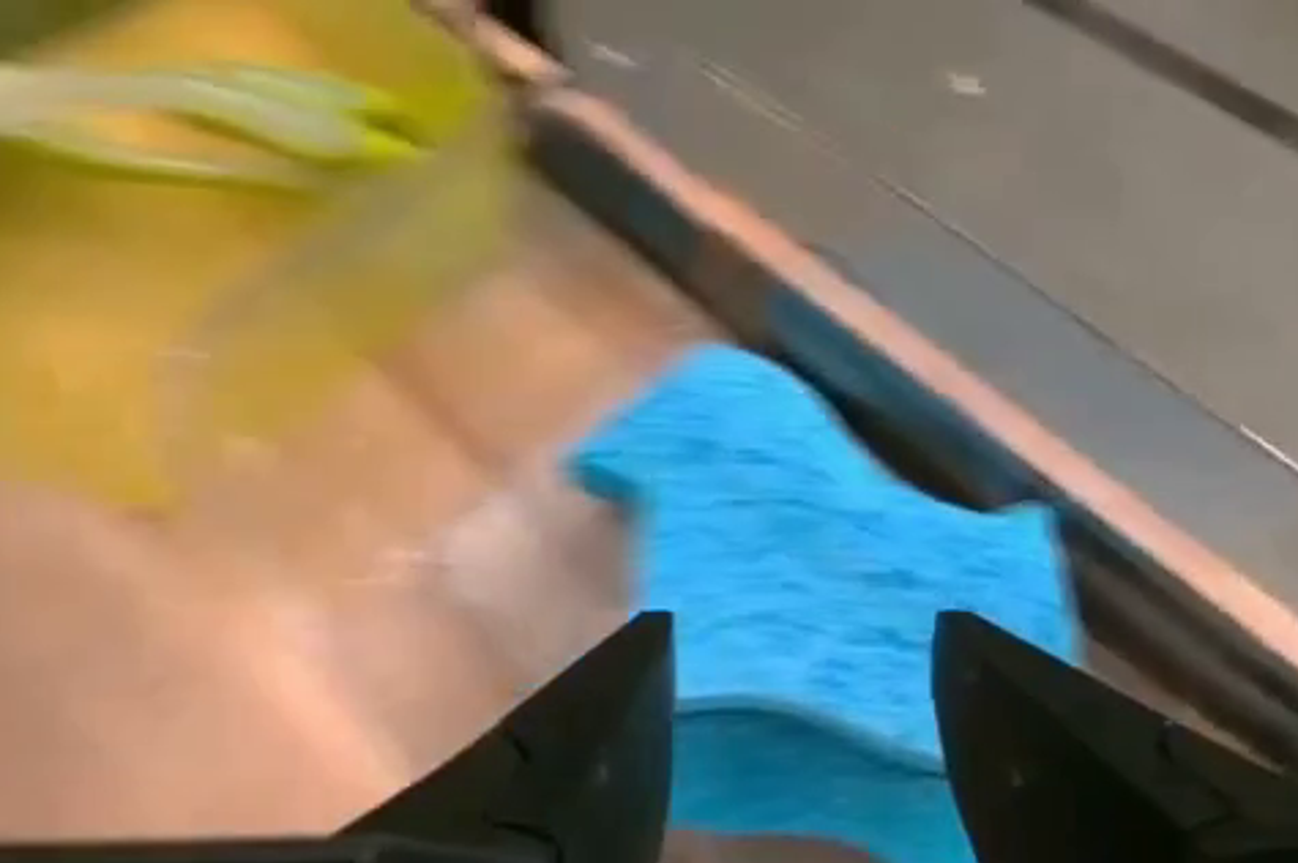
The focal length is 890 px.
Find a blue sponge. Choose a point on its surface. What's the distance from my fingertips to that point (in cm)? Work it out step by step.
Where the fingertips would meet: pixel (818, 641), depth ≈ 10.9 cm
Blue sponge: pixel (804, 563), depth ≈ 21.5 cm
Ahead = object depth - fingertip depth = 21.5 - 10.9 = 10.6 cm
Right of the fingertips ≈ 0.7 cm
Down from the fingertips ≈ -0.1 cm
Total distance = √(ahead² + right² + down²) = √(10.6² + 0.7² + (-0.1)²) = 10.6 cm
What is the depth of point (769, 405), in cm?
25.9
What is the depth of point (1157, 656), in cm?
24.6
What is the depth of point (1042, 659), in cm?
9.0
